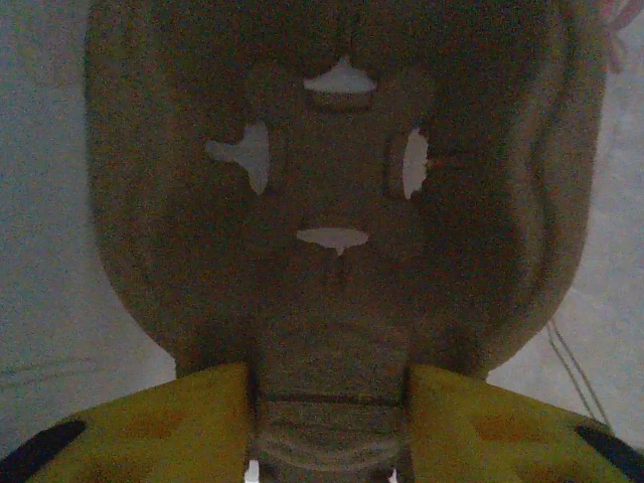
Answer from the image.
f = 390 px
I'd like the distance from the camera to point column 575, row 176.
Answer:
about 8.1 cm
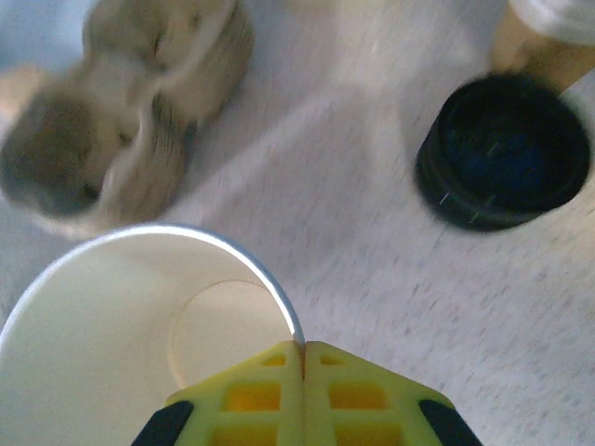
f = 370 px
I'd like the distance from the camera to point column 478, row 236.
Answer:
about 26.7 cm
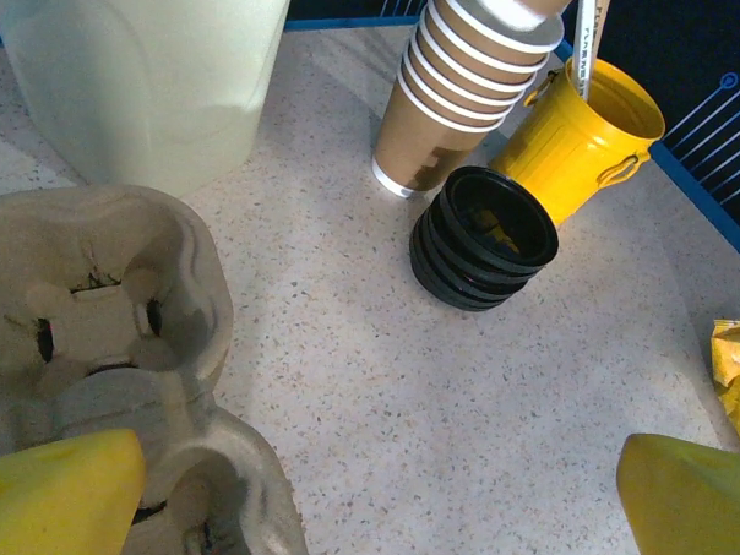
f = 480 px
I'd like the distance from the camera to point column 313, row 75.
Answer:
about 44.6 cm
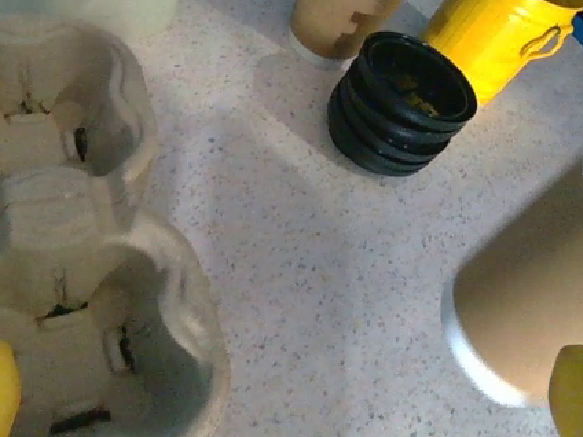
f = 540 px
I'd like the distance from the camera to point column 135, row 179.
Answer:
about 23.0 cm
